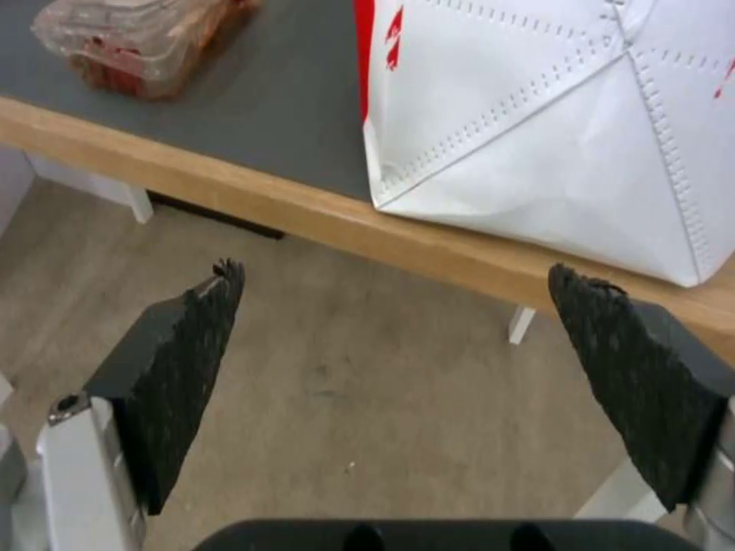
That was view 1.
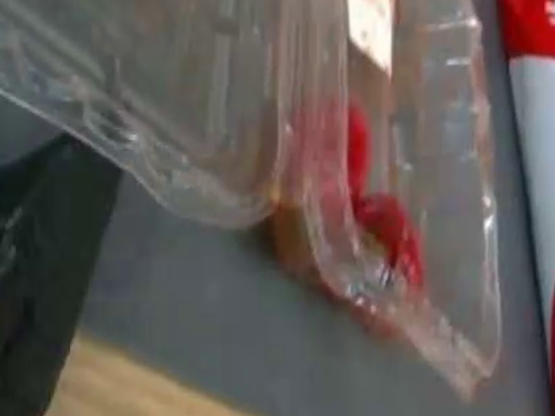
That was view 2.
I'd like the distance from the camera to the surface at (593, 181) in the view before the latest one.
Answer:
The surface at (593, 181) in the view before the latest one appears at a camera distance of 19.3 cm.
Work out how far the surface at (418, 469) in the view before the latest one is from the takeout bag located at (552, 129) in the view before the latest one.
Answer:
A string stretched from the surface at (418, 469) in the view before the latest one to the takeout bag located at (552, 129) in the view before the latest one would measure 95.9 cm.
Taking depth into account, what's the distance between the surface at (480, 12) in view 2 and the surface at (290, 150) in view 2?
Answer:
The real-world distance between the surface at (480, 12) in view 2 and the surface at (290, 150) in view 2 is approximately 28.2 cm.
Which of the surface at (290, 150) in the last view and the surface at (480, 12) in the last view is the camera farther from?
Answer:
Of the surface at (290, 150) in the last view and the surface at (480, 12) in the last view, the more distant from the viewpoint is the surface at (480, 12) in the last view.
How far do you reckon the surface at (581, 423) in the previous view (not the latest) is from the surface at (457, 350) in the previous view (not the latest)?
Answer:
The distance of the surface at (581, 423) in the previous view (not the latest) from the surface at (457, 350) in the previous view (not the latest) is about 40.0 cm.
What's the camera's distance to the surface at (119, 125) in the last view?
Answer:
The surface at (119, 125) in the last view sits 13.6 cm from the camera.
